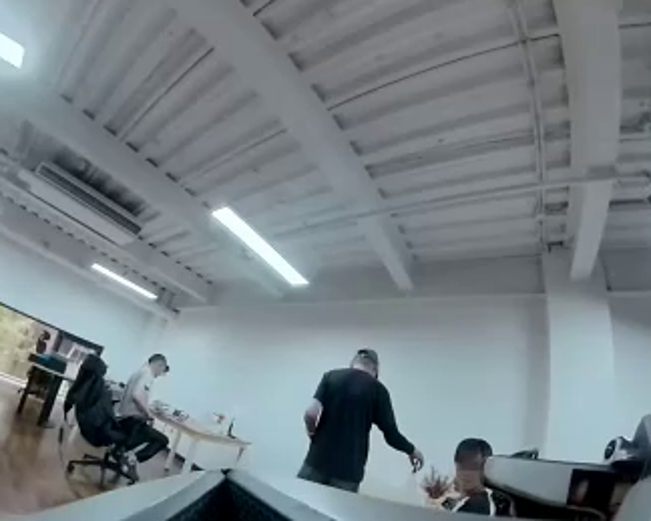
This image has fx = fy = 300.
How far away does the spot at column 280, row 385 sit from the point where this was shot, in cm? 322.6 centimetres.
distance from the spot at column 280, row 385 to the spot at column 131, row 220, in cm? 253.9 centimetres.
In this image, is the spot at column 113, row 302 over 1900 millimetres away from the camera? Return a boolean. True
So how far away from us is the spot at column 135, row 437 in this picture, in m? 1.892 metres.
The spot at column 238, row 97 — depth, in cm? 187.3 centimetres.
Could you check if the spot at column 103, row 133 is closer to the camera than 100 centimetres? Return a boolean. False
